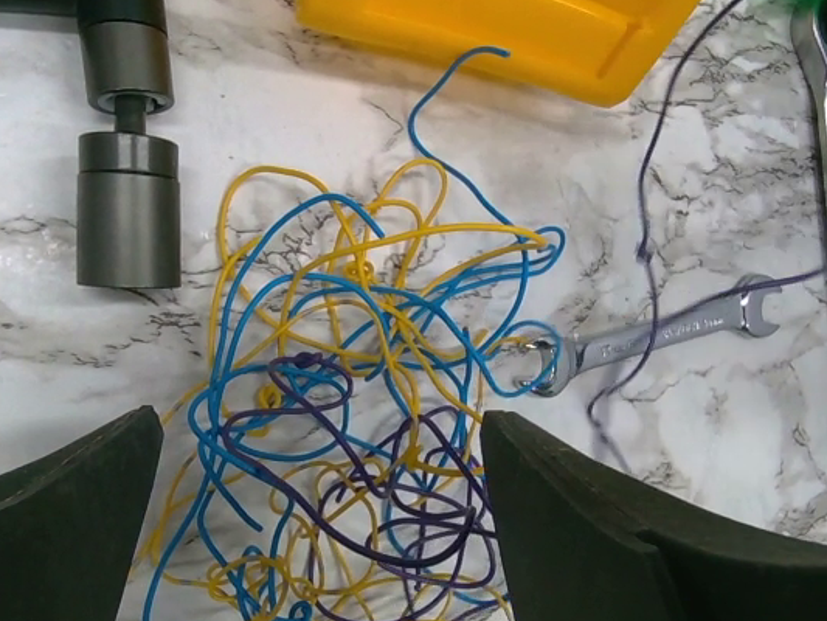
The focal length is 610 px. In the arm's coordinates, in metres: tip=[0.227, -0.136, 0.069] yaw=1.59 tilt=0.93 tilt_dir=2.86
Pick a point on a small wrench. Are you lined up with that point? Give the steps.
Small wrench: at (737, 312)
Where the gripper would land if it went straight down: (272, 409)
Offset right in the image ≈ 0.214 m
Offset up in the image ≈ 0.036 m
Image right, in the arm's axes = (cos(yaw), sin(yaw)) = (cos(1.59), sin(1.59)) = (-0.019, 1.000)
Image up, in the arm's axes = (-sin(yaw), cos(yaw)) = (-1.000, -0.019)
Move = offset right × image right + offset up × image up = 0.214 × (-0.019, 1.000) + 0.036 × (-1.000, -0.019) = (-0.040, 0.213) m
Target = tip + move = (0.227, -0.136) + (-0.040, 0.213) = (0.187, 0.077) m
Distance to move = √((-0.040)² + 0.213²) = 0.217 m
Lined up (within 0.02 m)? 0.217 ≥ 0.02, so no
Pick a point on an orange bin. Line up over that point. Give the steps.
Orange bin: at (585, 33)
Where the gripper would land if it went straight down: (272, 409)
Offset right in the image ≈ 0.091 m
Offset up in the image ≈ 0.120 m
Image right, in the arm's axes = (cos(yaw), sin(yaw)) = (cos(1.59), sin(1.59)) = (-0.019, 1.000)
Image up, in the arm's axes = (-sin(yaw), cos(yaw)) = (-1.000, -0.019)
Move = offset right × image right + offset up × image up = 0.091 × (-0.019, 1.000) + 0.120 × (-1.000, -0.019) = (-0.122, 0.089) m
Target = tip + move = (0.227, -0.136) + (-0.122, 0.089) = (0.105, -0.047) m
Distance to move = √((-0.122)² + 0.089²) = 0.151 m
Lined up before the move (within 0.02 m)? 0.151 ≥ 0.02, so no
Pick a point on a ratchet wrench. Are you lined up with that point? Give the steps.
Ratchet wrench: at (816, 25)
Where the gripper would land if it went straight down: (272, 409)
Offset right in the image ≈ 0.253 m
Offset up in the image ≈ 0.169 m
Image right, in the arm's axes = (cos(yaw), sin(yaw)) = (cos(1.59), sin(1.59)) = (-0.019, 1.000)
Image up, in the arm's axes = (-sin(yaw), cos(yaw)) = (-1.000, -0.019)
Move = offset right × image right + offset up × image up = 0.253 × (-0.019, 1.000) + 0.169 × (-1.000, -0.019) = (-0.174, 0.250) m
Target = tip + move = (0.227, -0.136) + (-0.174, 0.250) = (0.053, 0.114) m
Distance to move = √((-0.174)² + 0.250²) = 0.305 m
Lined up (within 0.02 m)? 0.305 ≥ 0.02, so no
